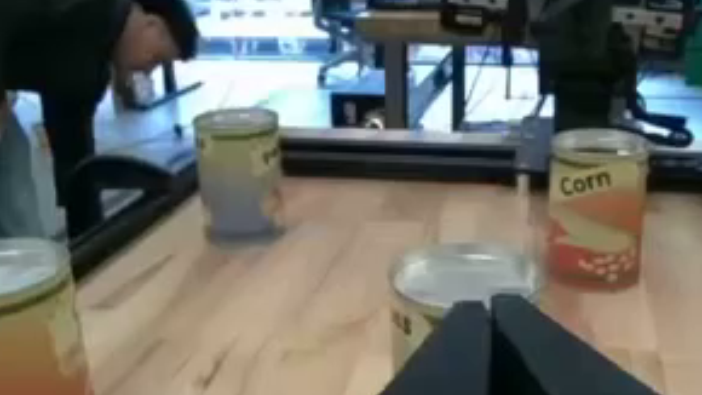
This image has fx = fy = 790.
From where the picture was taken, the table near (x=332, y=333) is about 0.50 m away.
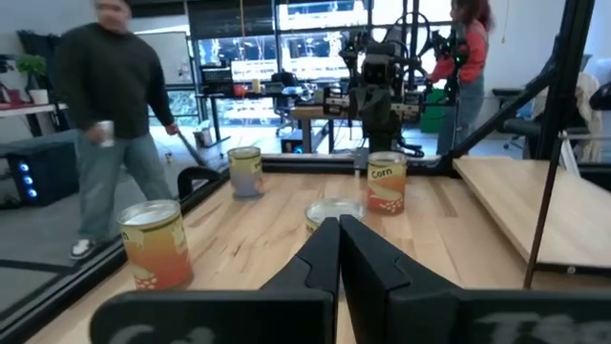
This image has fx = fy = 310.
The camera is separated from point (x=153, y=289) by 0.36 m.
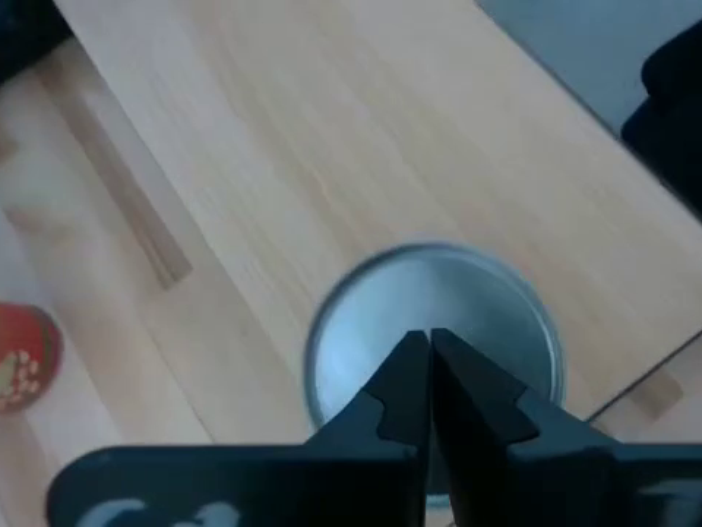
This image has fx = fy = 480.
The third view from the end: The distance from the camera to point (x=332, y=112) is 2.87 m.
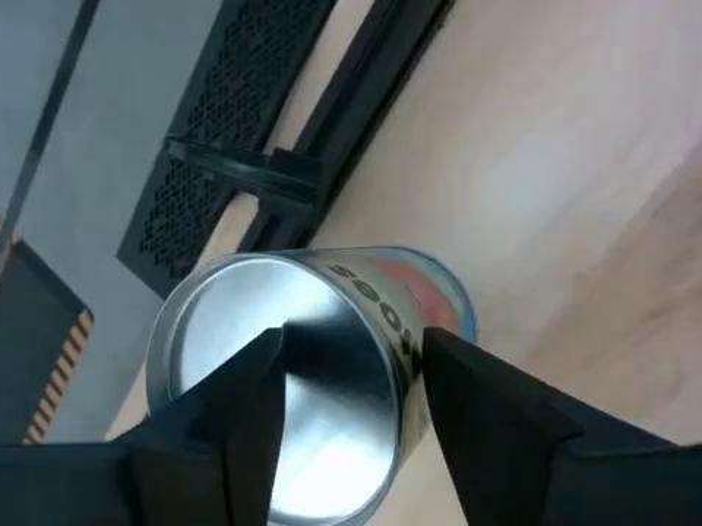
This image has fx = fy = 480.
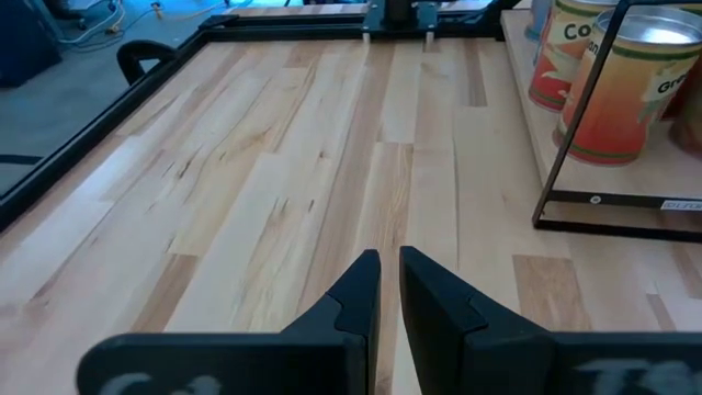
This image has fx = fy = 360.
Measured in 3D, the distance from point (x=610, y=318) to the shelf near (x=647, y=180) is 0.11 m.
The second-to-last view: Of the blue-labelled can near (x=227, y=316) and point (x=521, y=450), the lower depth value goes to point (x=521, y=450).
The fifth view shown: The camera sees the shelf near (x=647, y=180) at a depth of 0.27 m.
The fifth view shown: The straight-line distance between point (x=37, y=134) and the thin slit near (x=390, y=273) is 2.67 m.
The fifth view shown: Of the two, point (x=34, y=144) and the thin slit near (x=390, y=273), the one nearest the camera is the thin slit near (x=390, y=273).
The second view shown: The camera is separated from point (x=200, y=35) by 4.35 m.
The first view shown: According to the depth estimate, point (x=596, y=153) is 0.50 m from the camera.
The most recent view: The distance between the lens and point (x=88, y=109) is 2.25 m.
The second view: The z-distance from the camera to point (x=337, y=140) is 3.24 m.
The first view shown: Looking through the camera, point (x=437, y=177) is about 0.77 m away.
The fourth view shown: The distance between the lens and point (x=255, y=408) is 0.07 m.
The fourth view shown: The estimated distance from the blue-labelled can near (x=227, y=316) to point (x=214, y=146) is 0.10 m.
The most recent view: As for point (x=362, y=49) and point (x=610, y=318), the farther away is point (x=362, y=49).
